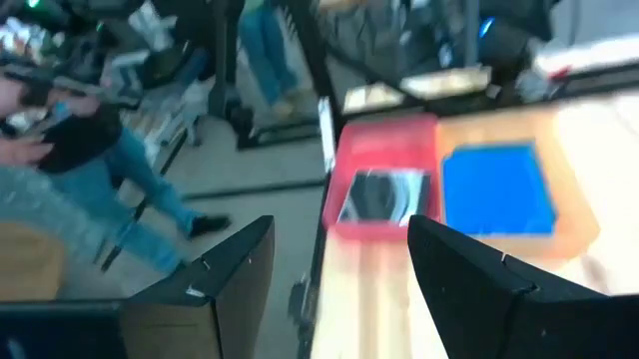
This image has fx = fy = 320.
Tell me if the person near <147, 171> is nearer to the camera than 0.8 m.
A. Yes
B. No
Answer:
B
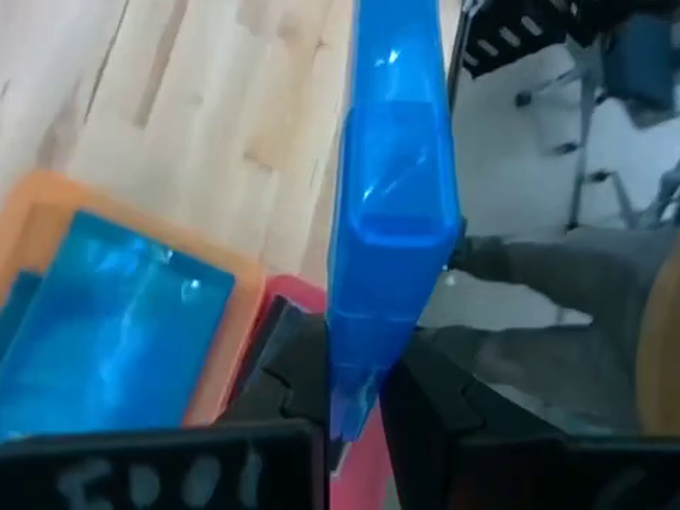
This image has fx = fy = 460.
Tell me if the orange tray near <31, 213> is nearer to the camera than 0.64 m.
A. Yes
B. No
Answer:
A
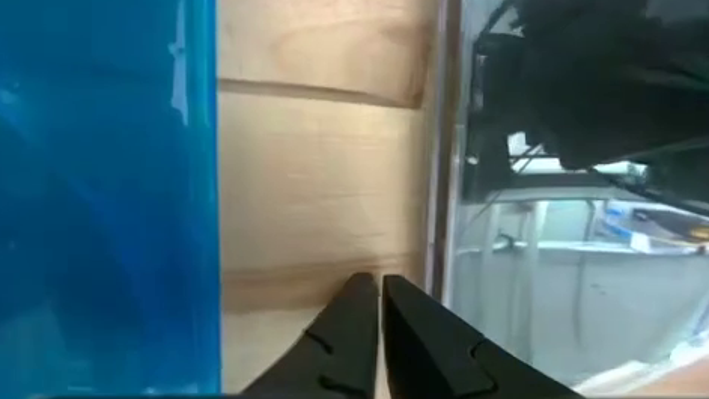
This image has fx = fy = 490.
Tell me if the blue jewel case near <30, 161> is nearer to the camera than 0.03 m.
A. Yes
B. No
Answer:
B
